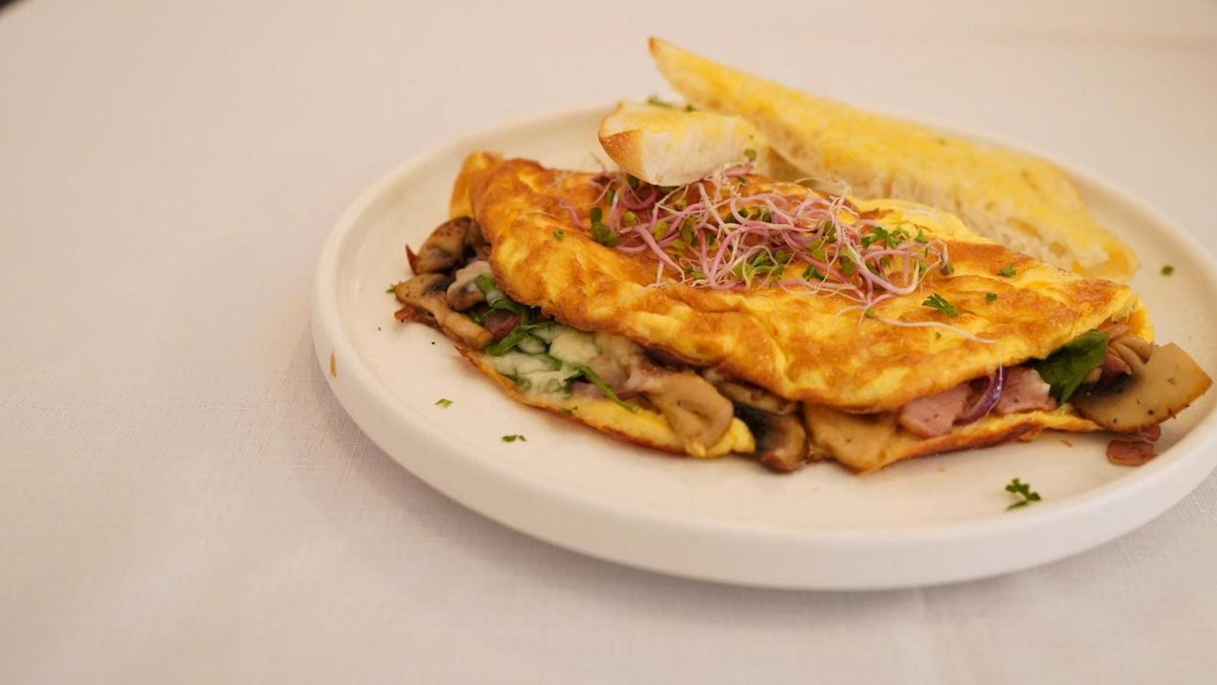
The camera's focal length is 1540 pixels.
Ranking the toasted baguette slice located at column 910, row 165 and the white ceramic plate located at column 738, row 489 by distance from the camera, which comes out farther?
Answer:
That's the toasted baguette slice.
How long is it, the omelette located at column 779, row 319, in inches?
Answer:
Somewhere around 8.9 inches.
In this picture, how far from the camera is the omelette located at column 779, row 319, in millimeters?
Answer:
Roughly 425 millimeters.
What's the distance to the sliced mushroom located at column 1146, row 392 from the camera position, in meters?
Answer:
That's 0.419 meters.
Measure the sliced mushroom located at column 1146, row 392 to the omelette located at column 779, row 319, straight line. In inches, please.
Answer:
Around 4.0 inches, point to point.
